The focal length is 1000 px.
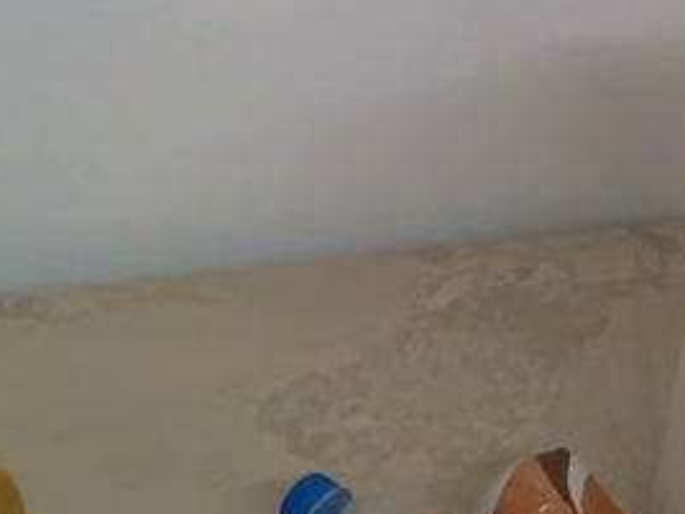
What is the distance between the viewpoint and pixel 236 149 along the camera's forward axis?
0.675 metres

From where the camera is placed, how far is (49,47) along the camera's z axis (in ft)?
2.006

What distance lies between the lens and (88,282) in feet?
2.317

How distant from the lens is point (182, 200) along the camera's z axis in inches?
27.08

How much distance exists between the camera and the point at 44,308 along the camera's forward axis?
0.652 meters

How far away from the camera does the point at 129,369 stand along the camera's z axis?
60.7 cm

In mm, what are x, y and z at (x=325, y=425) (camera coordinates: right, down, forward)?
(-7, 92, 576)

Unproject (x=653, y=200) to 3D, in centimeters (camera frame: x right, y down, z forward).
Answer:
(25.0, -4.4, 77.9)

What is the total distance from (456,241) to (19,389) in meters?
0.317

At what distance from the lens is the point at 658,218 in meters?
0.784

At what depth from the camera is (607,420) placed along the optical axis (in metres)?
0.585

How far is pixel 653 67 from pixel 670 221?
0.440 feet

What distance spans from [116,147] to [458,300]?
0.242 meters

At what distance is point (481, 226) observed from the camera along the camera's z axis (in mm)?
754

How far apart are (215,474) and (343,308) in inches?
6.16

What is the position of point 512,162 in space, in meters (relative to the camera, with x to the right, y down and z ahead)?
(0.126, -0.070, 0.729)
